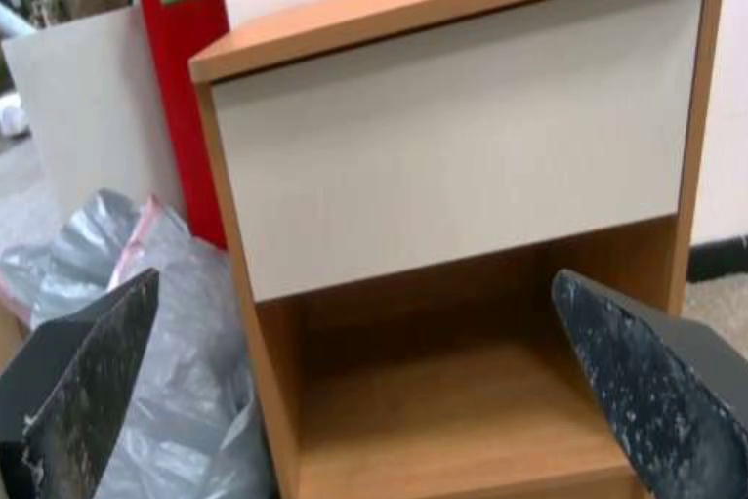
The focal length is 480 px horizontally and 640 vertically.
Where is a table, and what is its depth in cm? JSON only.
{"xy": [351, 313], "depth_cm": 77.5}
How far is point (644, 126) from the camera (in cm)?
36.7
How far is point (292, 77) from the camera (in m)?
0.354
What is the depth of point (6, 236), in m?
1.792
